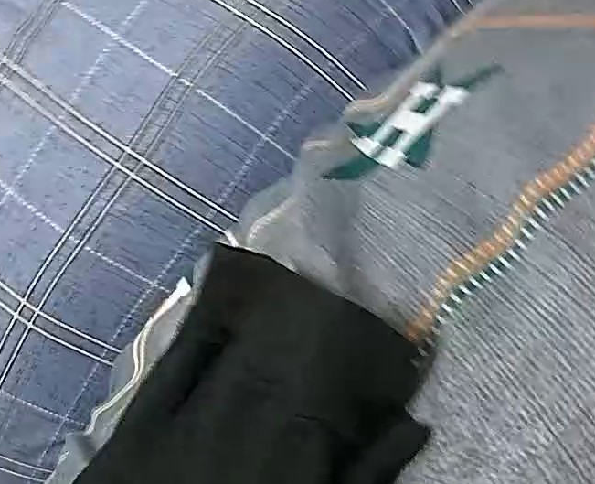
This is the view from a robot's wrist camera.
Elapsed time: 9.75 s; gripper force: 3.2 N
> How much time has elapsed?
The elapsed time is 9.75 s.
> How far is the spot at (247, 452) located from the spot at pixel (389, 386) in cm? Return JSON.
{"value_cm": 5.1}
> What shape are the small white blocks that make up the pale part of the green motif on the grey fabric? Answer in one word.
Rectangular
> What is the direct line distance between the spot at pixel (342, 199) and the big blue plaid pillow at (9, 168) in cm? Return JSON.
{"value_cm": 32.5}
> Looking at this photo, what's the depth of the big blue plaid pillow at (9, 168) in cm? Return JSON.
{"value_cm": 44.5}
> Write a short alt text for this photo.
Black cloth on grey fabric beside blue plaid fabric
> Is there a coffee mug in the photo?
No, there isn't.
